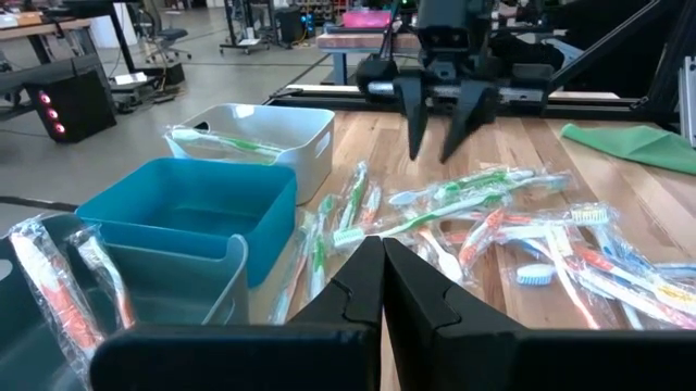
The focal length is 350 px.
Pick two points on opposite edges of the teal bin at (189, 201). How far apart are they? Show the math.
Physical size ~ 19.4 cm
Opposite edges: (121, 181), (290, 234)
Size in the image = sqrt((290 - 121)**2 + (234 - 181)**2) = 177 px
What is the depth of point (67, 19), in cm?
305.8
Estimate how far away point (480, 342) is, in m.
0.044
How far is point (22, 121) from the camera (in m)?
3.281
